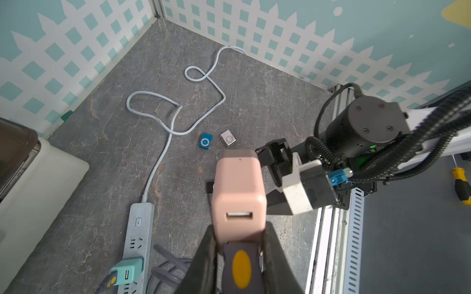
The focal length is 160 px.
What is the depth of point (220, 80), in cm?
54.6
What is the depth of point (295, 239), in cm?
40.9
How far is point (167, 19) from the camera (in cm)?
65.4
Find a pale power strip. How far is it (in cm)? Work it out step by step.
Pixel: (139, 222)
Edges: (124, 247), (149, 250)
Span in the image = sqrt((149 - 124)^2 + (250 - 247)^2) = 25 px
True span: about 5.0 cm
Depth = focal length * true span / span in the image = 160 * 5.0 / 25 = 32.0 cm
